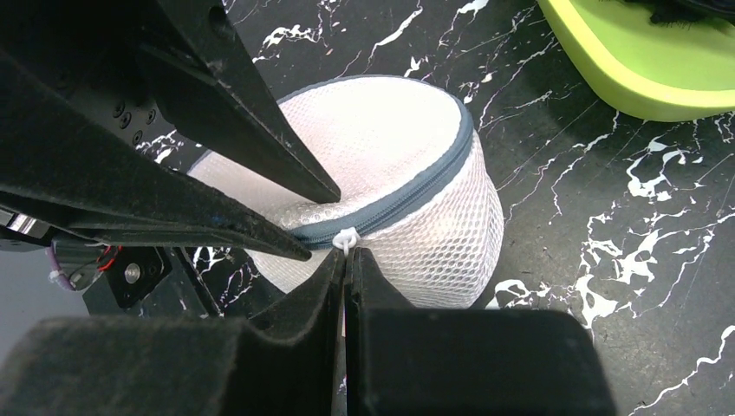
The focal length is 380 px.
**What's the as-the-crow-flies distance from the grey zipper near (407, 186) to the surface at (76, 291)? Report lengths in centimetres. Format: JSON**
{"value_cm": 43.2}

**The surface at (537, 131) and the grey zipper near (407, 186): which one is nearer to the camera? Format: JSON**
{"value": "grey zipper near (407, 186)"}

**Estimate the camera's range to the surface at (76, 291). Report lengths in centimetres. Format: JSON**
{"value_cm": 40.6}

